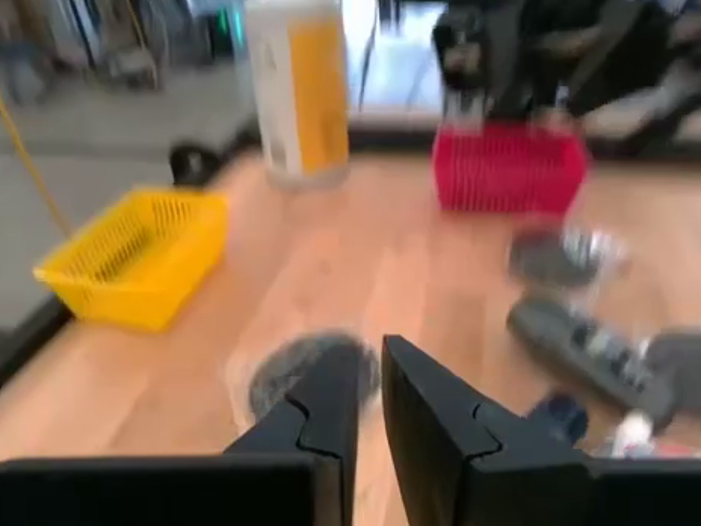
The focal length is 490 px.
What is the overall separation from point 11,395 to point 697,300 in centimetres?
54.0

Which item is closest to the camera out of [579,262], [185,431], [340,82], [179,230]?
[185,431]

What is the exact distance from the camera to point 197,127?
307.3 cm

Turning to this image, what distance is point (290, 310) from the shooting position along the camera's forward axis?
419 mm

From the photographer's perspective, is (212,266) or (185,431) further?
(212,266)

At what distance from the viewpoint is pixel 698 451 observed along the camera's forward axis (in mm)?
296

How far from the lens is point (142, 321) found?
39.6 cm

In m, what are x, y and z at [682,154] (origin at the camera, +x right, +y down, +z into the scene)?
(0.380, -0.124, 0.584)

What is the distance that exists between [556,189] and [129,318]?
411mm

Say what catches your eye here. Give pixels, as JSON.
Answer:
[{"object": "disc", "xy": [304, 368]}]

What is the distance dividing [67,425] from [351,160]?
45.7 centimetres

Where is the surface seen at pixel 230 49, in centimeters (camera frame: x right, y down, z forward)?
(-102.1, -181.0, 408.7)

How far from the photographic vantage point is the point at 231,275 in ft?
1.524

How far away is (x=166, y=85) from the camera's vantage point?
153.11 inches

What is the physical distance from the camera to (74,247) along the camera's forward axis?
1.372ft

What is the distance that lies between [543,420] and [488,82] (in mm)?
209

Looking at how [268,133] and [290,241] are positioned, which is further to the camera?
[268,133]

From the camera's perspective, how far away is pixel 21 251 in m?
2.060
